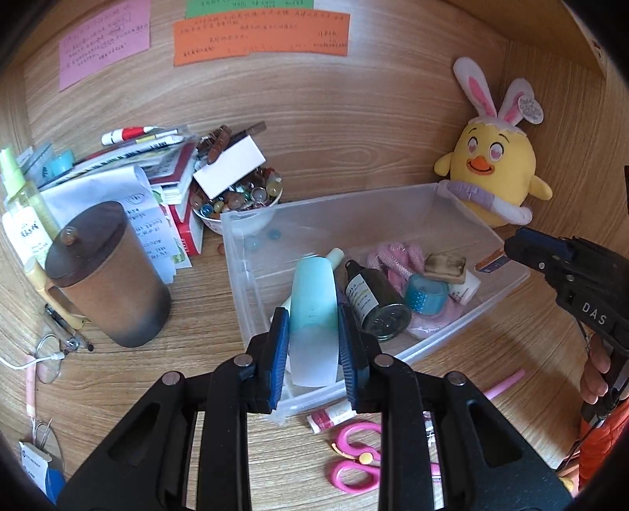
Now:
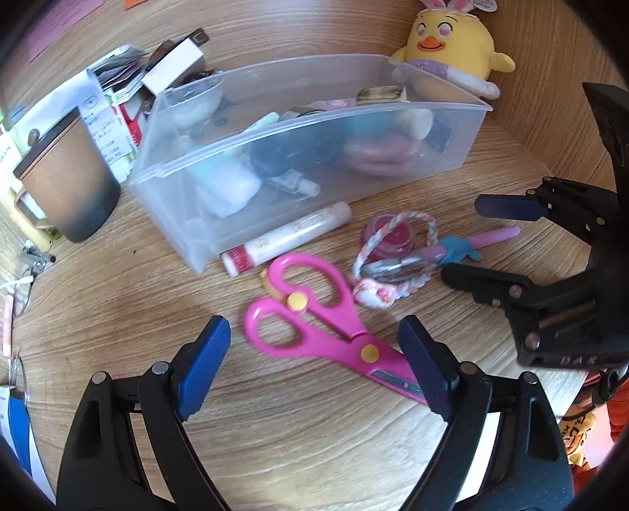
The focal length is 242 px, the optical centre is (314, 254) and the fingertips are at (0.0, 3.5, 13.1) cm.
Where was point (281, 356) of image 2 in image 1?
[353, 493]
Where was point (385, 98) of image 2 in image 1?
[450, 274]
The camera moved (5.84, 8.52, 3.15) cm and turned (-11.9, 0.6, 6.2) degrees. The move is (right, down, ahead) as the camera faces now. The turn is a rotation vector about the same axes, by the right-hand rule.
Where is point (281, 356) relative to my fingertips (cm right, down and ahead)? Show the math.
In image 1: (353, 493)
Lens distortion: too large to triangulate
Depth by eye: about 11.2 cm
Right of the camera: about -1.7 cm
Down from the camera: about 5.1 cm
Offset = (right, down, depth) - fingertips = (-1.7, 5.1, 11.2) - (0.0, 3.5, 13.1) = (-1.7, 1.6, -1.9) cm
Between the fingers? maybe
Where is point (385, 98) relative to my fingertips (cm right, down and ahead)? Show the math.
In image 1: (450, 274)
Lens distortion: too large to triangulate
Depth by eye: about 15.0 cm
Right of the camera: about 5.4 cm
Down from the camera: about -11.7 cm
Offset = (right, down, depth) - fingertips = (5.4, -11.7, 15.0) - (0.0, 3.5, 13.1) = (5.4, -15.2, 1.9) cm
Between the fingers? no
